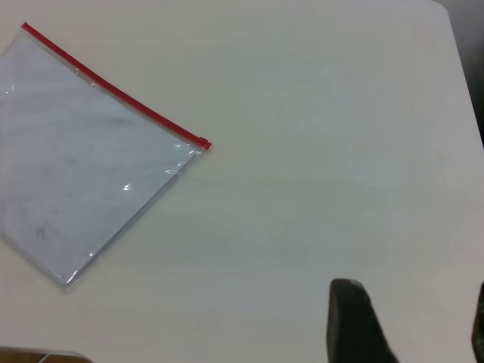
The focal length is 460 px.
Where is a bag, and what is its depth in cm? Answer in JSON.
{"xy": [82, 159], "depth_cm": 56.2}
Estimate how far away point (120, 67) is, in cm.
64.3
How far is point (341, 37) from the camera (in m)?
0.679
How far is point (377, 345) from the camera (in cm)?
9.3
